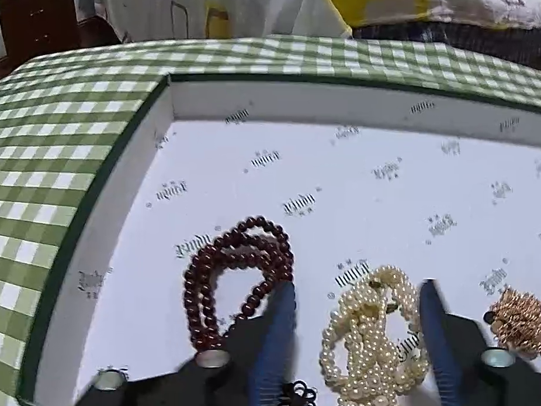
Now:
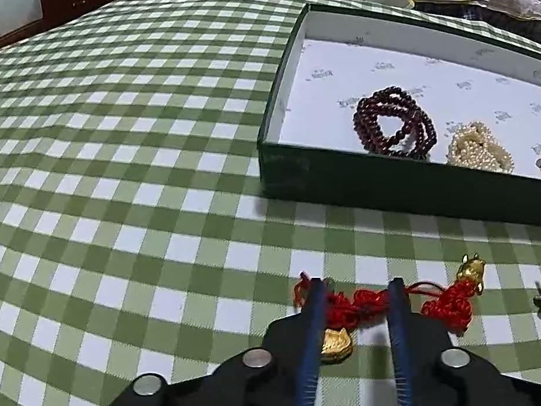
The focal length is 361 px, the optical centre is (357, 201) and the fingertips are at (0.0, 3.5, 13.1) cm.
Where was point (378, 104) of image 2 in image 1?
[226, 250]
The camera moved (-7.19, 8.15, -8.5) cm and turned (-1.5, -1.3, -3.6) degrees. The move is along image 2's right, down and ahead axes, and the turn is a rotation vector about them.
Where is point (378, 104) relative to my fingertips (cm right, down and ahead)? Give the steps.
Match in image 1: (226, 250)
Lens distortion: small
Corrected for the turn = (226, 250) rotated by (1.5, 1.3, 3.6) degrees = (233, 232)
Shift in x = 233 − 378 = -145 px
Pixels from centre = 233 − 357 = -124 px
Depth = (focal length × move right − pixels from centre × move ahead) / shift = (361 × (-7.19) − (-124) × (-8.5)) / (-145) = (-2595.59 − 1054) / (-145) = -3649.59 / (-145) = 25.2 cm
Right of the camera = (x − centre x) × depth / focal length = (378 − 357) × 25.2 / 361 = 1.5 cm
Down from the camera = (y − centre y) × depth / focal length = (104 − 201) × 25.2 / 361 = -6.8 cm
From the fingertips = (right, down, depth) − fingertips = (1.5, -6.8, 25.2) − (0.0, 3.5, 13.1) = (1.5, -10.3, 12.1) cm
Between the fingers? no
